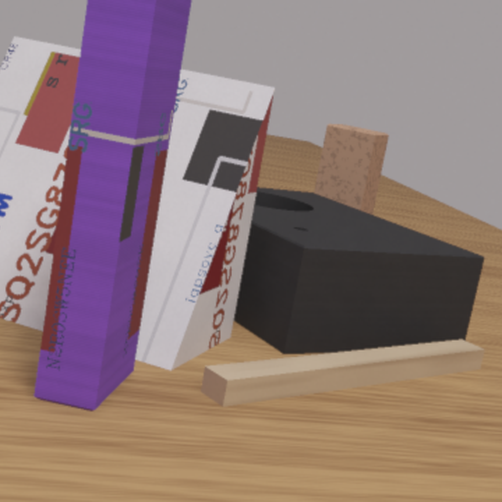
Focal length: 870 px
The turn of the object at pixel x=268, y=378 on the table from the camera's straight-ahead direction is 50 deg.
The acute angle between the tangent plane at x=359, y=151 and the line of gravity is 0 deg.
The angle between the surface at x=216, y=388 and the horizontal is 90 deg.
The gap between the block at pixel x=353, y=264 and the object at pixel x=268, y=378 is 0.3 in.
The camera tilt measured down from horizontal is 12 deg.
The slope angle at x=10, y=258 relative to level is 63 deg.
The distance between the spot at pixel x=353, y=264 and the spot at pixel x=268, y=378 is 2.1 in.
